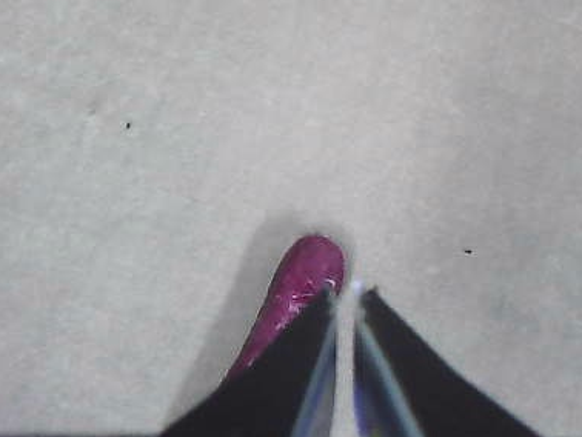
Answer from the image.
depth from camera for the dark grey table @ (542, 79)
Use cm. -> The dark grey table @ (542, 79) has a depth from the camera of 53.8 cm.
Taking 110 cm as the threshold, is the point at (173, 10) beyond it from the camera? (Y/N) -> N
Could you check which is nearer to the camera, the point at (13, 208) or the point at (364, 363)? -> From the camera's viewpoint, the closer of the point at (13, 208) and the point at (364, 363) is the point at (364, 363).
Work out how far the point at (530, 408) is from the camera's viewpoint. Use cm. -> Relative to the camera, the point at (530, 408) sits at a depth of 46.4 cm.
